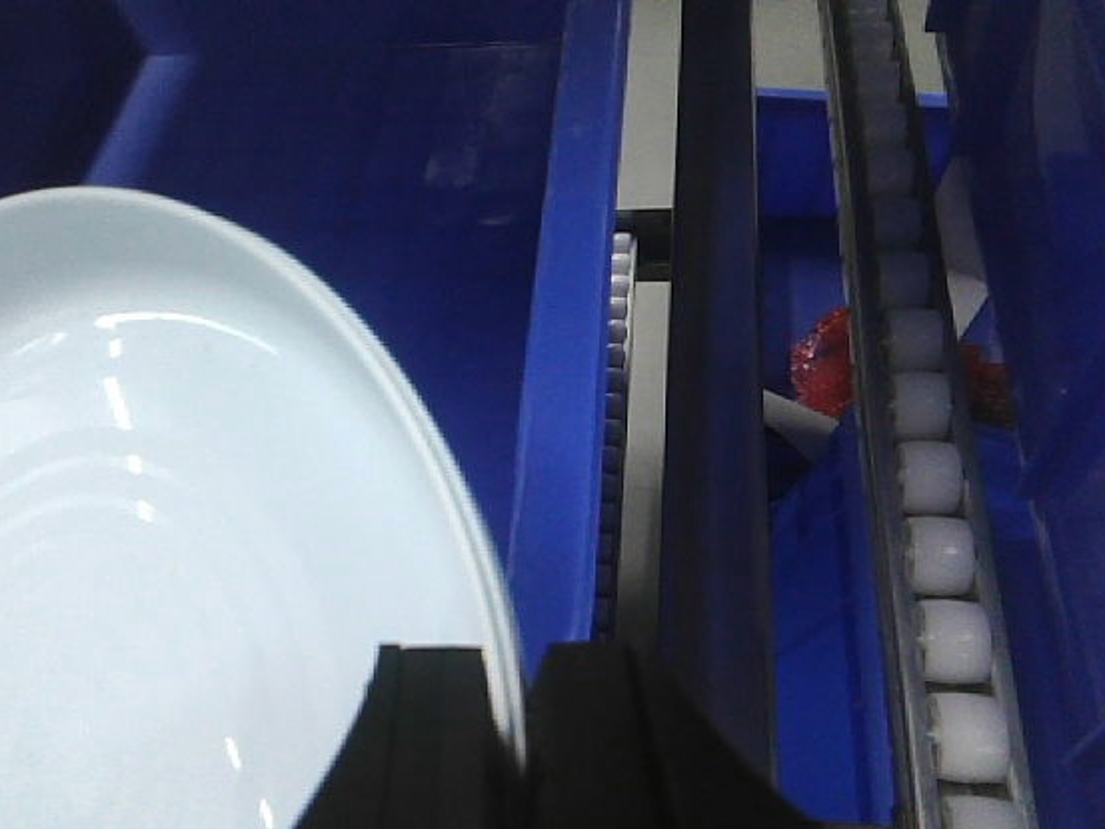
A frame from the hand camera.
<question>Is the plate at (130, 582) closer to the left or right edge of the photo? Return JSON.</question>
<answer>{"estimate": "left"}</answer>
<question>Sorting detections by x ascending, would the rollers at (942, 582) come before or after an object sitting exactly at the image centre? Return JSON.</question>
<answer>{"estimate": "after"}</answer>
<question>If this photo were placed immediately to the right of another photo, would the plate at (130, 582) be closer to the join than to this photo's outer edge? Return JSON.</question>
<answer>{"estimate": "yes"}</answer>
